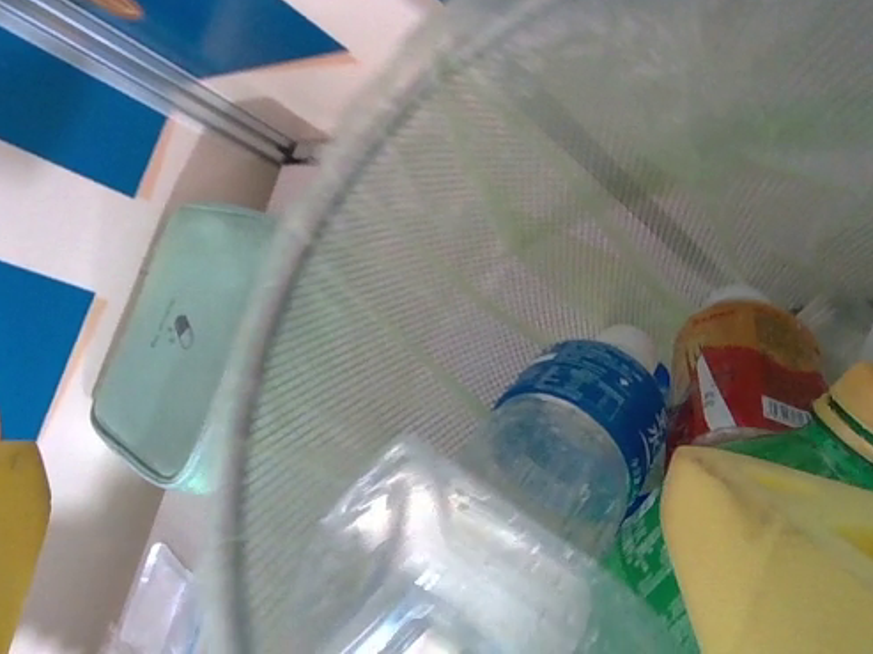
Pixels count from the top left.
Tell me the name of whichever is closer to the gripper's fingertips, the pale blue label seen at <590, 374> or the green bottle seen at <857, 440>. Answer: the green bottle
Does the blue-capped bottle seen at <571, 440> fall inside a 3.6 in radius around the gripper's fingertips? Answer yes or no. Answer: no
